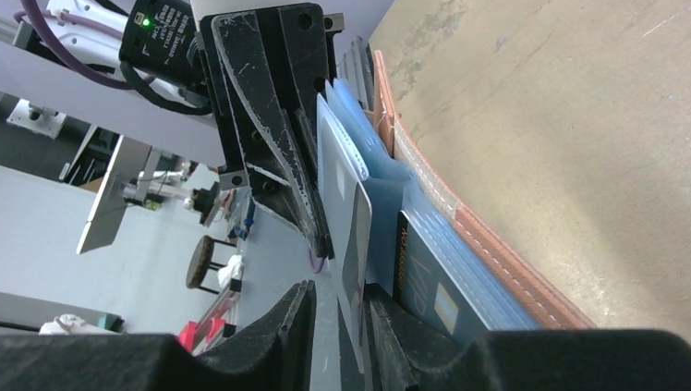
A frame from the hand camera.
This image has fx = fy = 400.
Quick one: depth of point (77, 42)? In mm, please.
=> 390 millimeters.
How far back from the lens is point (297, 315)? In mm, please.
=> 106 millimeters.
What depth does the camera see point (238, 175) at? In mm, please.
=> 235 millimeters.
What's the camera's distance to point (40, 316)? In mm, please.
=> 2426 millimeters.
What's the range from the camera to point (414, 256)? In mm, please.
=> 105 millimeters.
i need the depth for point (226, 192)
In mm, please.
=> 1702 millimeters.
